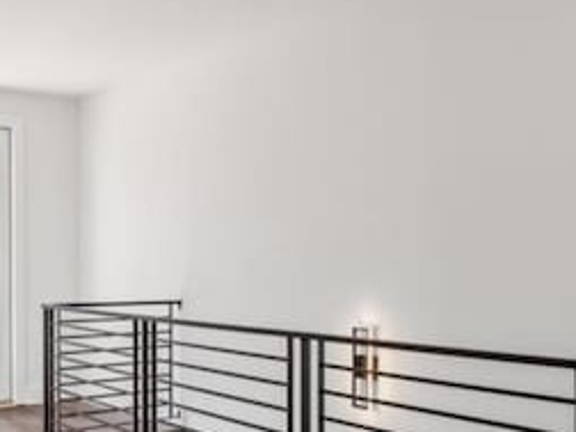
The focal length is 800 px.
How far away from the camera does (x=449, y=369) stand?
4026mm

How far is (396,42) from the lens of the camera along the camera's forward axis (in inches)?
174

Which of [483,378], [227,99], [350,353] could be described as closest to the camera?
[483,378]

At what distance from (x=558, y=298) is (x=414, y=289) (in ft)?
2.59

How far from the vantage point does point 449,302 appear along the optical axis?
4062 millimetres

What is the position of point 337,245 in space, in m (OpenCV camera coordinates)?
(0.27, 0.18, 4.68)

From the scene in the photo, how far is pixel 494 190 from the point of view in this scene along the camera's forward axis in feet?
12.8

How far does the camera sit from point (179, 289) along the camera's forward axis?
235 inches

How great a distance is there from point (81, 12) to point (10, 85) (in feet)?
6.84

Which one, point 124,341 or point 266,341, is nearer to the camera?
point 266,341

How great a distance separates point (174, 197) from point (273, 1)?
189 centimetres

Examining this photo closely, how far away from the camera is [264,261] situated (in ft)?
17.0

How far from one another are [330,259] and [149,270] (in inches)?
80.8

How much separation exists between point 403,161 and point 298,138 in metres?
0.87

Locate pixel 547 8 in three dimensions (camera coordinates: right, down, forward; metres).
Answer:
(1.12, -0.91, 3.76)

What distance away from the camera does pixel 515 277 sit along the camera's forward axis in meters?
3.80

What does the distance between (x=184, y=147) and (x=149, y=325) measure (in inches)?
79.1

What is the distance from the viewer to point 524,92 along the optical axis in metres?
3.82

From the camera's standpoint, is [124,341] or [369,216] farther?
[124,341]

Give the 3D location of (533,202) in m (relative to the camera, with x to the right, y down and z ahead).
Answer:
(1.08, -0.05, 3.75)

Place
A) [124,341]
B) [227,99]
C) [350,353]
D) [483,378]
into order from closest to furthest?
[483,378] → [350,353] → [227,99] → [124,341]

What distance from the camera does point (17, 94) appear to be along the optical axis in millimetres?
6723

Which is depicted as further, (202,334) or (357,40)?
(202,334)
